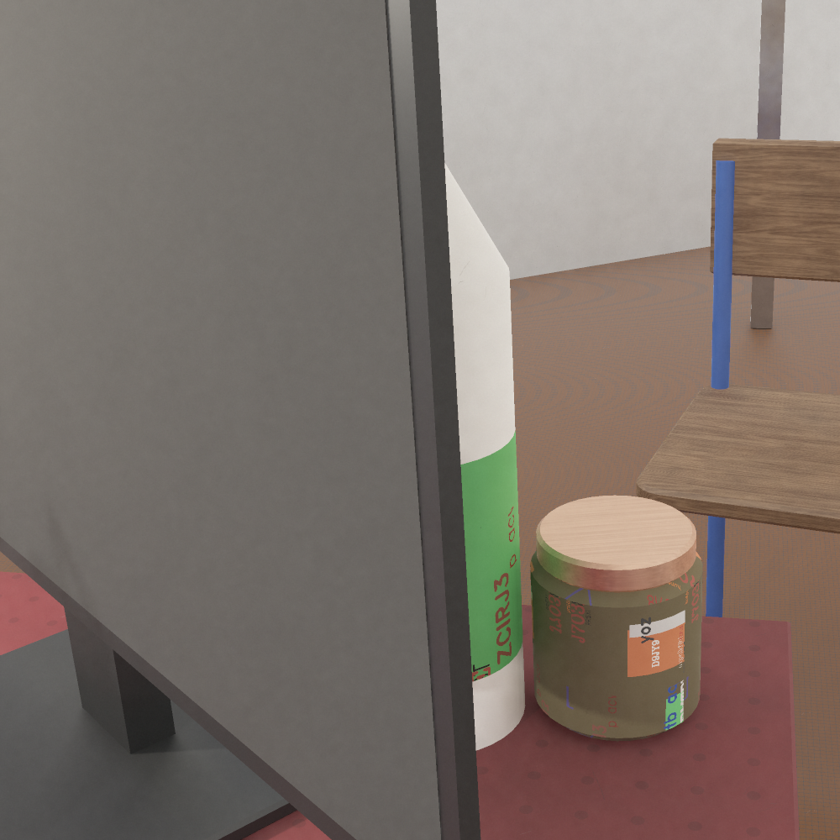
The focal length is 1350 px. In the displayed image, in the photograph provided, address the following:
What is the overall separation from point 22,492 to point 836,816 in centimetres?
153.7

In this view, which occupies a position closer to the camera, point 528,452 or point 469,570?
point 469,570

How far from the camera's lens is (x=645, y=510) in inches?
26.78

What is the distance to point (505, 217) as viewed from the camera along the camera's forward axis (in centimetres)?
428.5

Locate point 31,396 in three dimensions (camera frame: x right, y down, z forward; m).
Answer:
(-0.173, -0.011, 0.603)

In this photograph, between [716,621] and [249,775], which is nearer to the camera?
[249,775]

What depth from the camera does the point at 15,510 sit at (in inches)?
26.34

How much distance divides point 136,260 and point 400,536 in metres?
0.157

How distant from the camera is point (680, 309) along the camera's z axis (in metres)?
3.979

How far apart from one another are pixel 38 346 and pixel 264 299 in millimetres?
203

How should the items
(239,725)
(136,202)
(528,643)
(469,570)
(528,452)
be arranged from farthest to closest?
(528,452) > (528,643) > (469,570) > (239,725) > (136,202)

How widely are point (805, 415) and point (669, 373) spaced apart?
1.484 meters

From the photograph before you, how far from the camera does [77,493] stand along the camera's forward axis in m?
0.591

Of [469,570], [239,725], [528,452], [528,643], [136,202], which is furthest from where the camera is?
[528,452]

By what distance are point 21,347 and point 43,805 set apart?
8.48 inches

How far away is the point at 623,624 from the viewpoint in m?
0.636

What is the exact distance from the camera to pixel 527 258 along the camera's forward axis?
4.361 meters

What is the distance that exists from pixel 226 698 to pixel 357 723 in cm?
9.8

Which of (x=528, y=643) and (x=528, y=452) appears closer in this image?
(x=528, y=643)

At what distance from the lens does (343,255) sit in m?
0.370

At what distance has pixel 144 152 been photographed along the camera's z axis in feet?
1.470

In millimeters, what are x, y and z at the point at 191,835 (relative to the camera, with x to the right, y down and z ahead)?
(-103, 186, 607)

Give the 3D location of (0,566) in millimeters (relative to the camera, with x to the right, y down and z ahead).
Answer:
(-845, 295, 2726)
